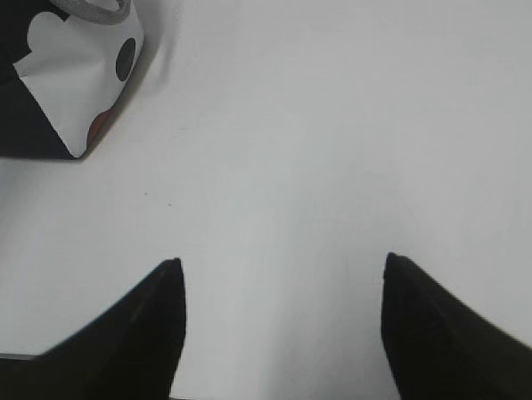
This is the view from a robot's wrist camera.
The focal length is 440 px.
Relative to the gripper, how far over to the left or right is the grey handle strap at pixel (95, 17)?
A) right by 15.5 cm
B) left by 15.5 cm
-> B
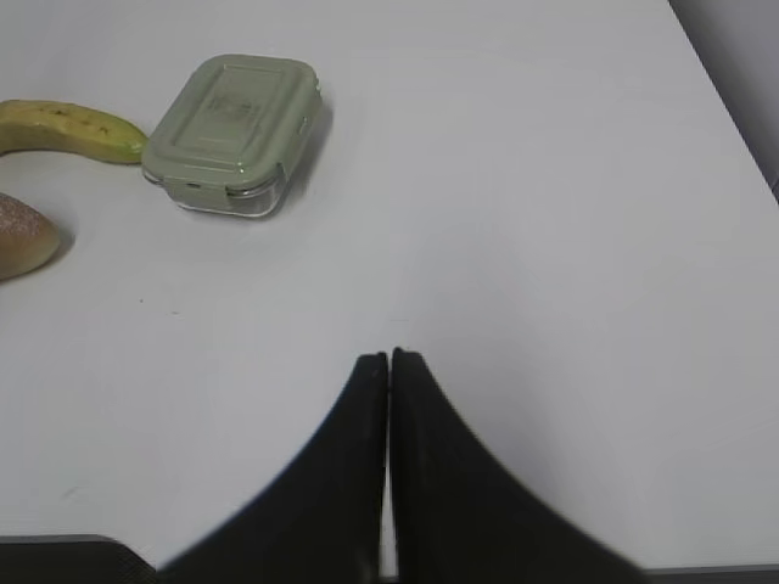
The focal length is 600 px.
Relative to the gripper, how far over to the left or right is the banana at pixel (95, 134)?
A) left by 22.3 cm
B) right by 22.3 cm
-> A
